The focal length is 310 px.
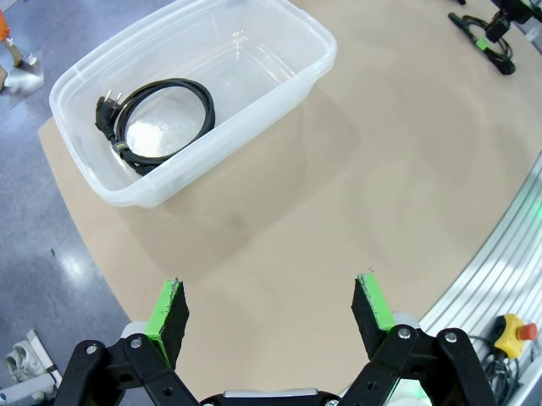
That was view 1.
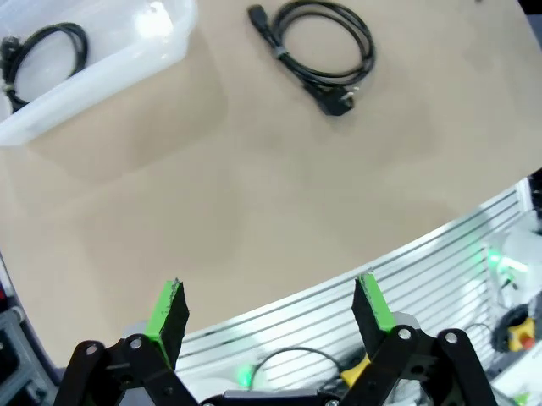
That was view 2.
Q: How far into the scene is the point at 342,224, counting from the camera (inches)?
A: approx. 16.1 inches
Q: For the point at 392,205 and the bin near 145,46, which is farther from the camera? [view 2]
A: the point at 392,205
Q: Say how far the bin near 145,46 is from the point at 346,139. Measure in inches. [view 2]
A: approx. 11.0 inches
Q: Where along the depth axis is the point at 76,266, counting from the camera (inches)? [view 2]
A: approx. 14.3 inches
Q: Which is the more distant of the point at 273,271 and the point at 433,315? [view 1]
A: the point at 433,315
